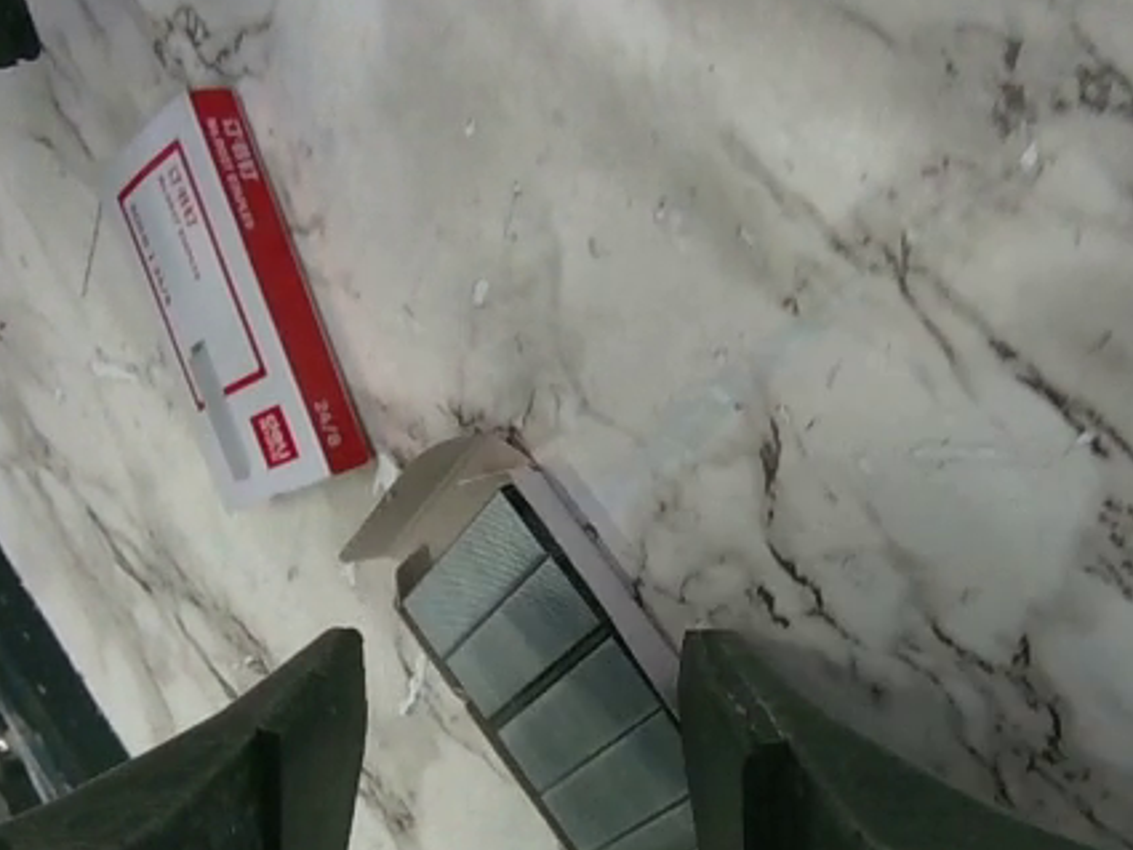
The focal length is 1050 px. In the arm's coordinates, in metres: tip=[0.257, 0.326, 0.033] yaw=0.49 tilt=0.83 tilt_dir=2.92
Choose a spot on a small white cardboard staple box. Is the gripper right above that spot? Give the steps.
Small white cardboard staple box: at (198, 206)
Spot straight below the gripper: (573, 617)
Offset right in the image ≈ -0.080 m
Offset up in the image ≈ 0.055 m
Image right, in the arm's axes = (cos(yaw), sin(yaw)) = (cos(0.49), sin(0.49)) = (0.882, 0.471)
Image up, in the arm's axes = (-sin(yaw), cos(yaw)) = (-0.471, 0.882)
Move = offset right * image right + offset up * image up = -0.080 * (0.882, 0.471) + 0.055 * (-0.471, 0.882) = (-0.096, 0.011) m
Target = tip + move = (0.257, 0.326) + (-0.096, 0.011) = (0.161, 0.337) m
Length of the move = sqrt((-0.096)^2 + 0.011^2) = 0.097 m
Lined up (within 0.02 m)? 0.097 >= 0.02, so no
